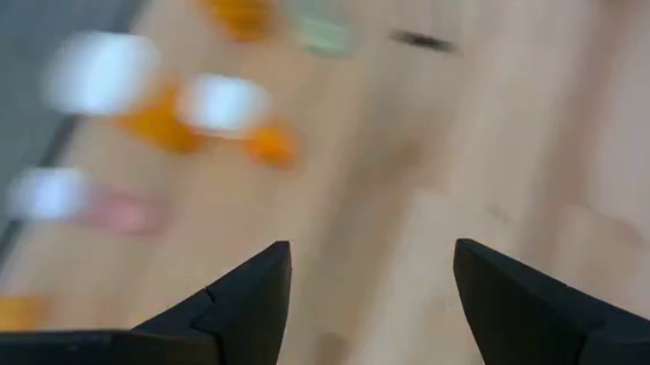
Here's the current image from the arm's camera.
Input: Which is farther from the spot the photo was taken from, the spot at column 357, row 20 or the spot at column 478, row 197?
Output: The spot at column 478, row 197.
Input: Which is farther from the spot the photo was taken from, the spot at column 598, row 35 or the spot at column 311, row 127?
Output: The spot at column 598, row 35.
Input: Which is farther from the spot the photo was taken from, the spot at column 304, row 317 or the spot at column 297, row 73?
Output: The spot at column 304, row 317.
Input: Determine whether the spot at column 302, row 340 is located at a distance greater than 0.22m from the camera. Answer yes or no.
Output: Yes.
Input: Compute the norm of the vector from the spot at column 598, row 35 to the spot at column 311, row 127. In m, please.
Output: 0.301m
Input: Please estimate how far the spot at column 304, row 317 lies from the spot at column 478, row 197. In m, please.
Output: Estimated: 0.191m.
